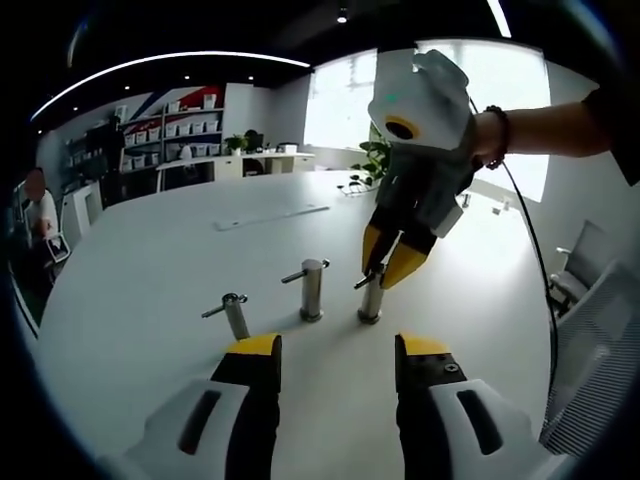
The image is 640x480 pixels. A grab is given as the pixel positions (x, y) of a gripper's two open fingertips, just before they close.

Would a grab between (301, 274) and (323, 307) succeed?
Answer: Yes

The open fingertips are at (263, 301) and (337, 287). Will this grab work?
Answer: Yes

